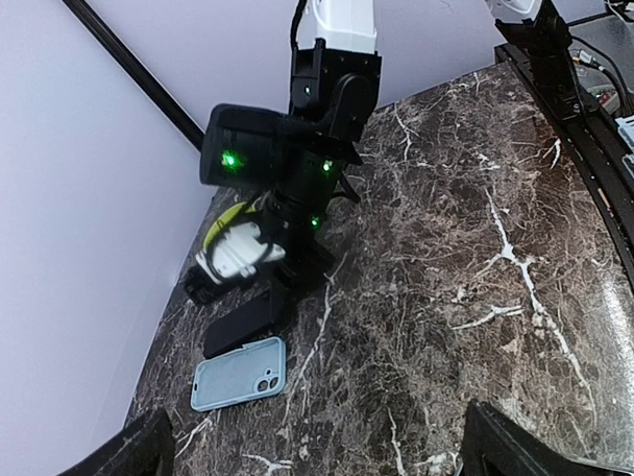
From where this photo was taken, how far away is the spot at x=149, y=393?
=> 0.505 m, roughly.
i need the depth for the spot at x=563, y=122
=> 0.381 m.
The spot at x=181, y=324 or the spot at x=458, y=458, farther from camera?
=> The spot at x=181, y=324 is more distant.
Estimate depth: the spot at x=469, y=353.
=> Its depth is about 0.294 m.
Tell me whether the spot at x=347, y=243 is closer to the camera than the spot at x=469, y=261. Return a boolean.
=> false
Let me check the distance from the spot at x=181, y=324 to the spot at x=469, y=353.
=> It's about 0.470 m.
